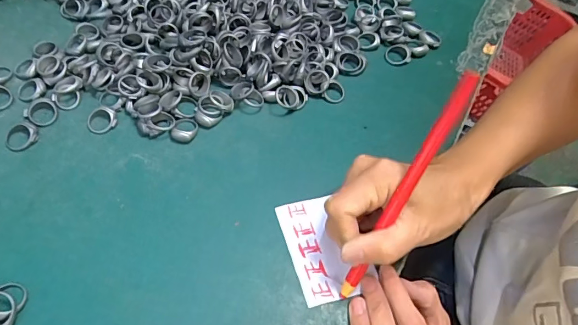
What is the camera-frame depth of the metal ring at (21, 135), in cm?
33.1
